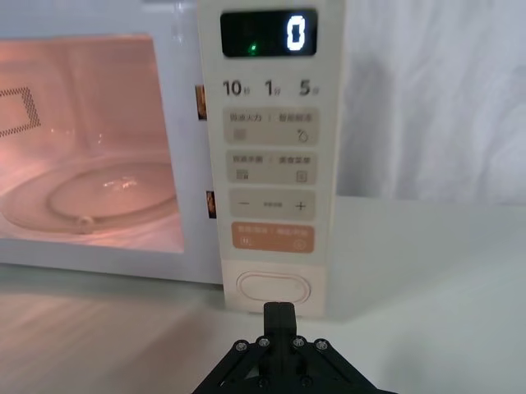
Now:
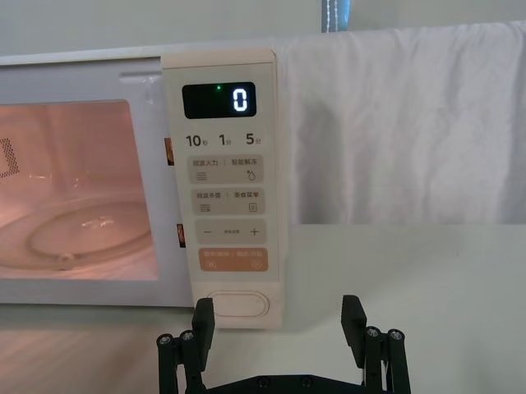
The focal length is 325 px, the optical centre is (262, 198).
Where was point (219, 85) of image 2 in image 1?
[268, 14]
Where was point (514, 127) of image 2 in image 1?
out of view
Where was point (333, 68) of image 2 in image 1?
[390, 16]
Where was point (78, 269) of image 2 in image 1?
[97, 234]
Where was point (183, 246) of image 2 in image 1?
[213, 217]
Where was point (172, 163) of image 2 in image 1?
[204, 118]
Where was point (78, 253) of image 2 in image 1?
[98, 216]
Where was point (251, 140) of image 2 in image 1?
[306, 90]
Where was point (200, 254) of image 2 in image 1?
[234, 229]
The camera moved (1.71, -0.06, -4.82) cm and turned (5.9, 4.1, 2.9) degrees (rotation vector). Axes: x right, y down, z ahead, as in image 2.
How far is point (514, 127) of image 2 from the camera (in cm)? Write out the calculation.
In image 1: out of view, so can't triangulate
Depth by eye ~ 53.7 cm
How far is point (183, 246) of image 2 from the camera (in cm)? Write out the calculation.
In image 1: (213, 217)
Lens distortion: small
Corrected for the turn = (213, 217) rotated by (-5.9, -4.1, -2.9) degrees = (190, 255)
Parallax in y = 255 - 246 = 9 px, too small to triangulate
Depth by eye ~ 27.9 cm
